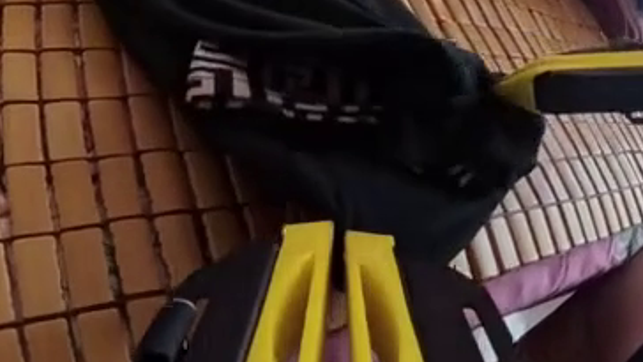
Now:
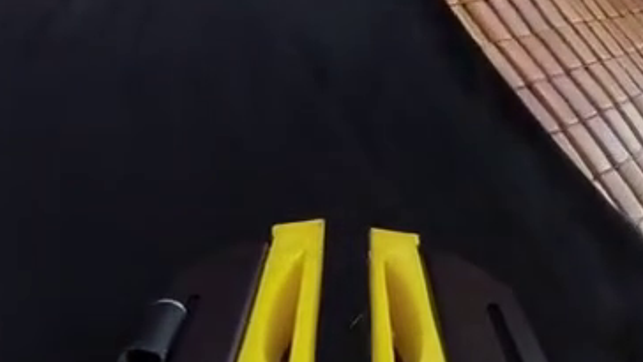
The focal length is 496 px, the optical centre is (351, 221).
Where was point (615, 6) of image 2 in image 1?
[563, 34]
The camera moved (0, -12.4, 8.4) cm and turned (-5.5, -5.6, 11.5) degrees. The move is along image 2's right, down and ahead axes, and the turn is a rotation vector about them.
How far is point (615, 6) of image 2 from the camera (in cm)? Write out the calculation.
In image 1: (563, 34)
Lens distortion: too large to triangulate
Depth by eye ≈ 41.8 cm
